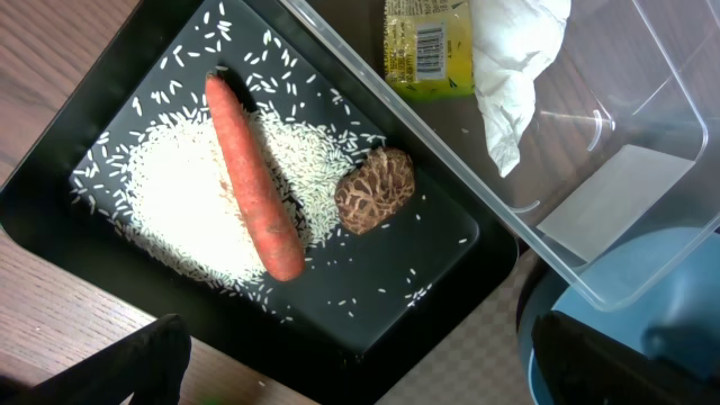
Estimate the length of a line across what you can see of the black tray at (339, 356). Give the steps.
Real size: about 27.4 cm
Opposite edges: (86, 77), (440, 339)
Size in pixels = sqrt((440 - 86)^2 + (339 - 77)^2) = 440 px
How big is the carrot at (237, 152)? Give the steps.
Real size: about 13.2 cm
Opposite edges: (206, 80), (293, 278)
Size in pixels = sqrt((293 - 206)^2 + (278 - 80)^2) = 216 px
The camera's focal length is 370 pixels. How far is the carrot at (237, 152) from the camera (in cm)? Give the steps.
Depth = focal length * real size / size in pixels = 370 * 13.2 / 216 = 22.6 cm
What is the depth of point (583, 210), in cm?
26.9
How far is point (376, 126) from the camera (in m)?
0.25
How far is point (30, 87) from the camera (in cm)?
20.7
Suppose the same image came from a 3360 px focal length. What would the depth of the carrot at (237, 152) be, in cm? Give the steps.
Depth = focal length * real size / size in pixels = 3360 * 13.2 / 216 = 205.3 cm
